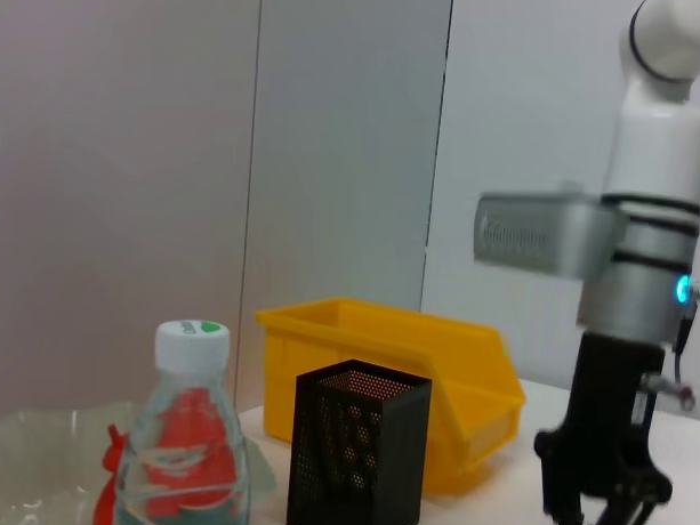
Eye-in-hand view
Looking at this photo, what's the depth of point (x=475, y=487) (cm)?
Somewhere near 58.8 cm.

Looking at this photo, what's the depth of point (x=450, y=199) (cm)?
Somewhere near 101.5 cm.

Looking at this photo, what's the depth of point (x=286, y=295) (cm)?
Somewhere near 75.8 cm.

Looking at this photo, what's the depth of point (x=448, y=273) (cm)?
Somewhere near 102.6 cm.

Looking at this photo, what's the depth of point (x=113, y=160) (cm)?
Somewhere near 54.4 cm.

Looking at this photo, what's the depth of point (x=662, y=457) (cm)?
Somewhere near 70.0 cm.

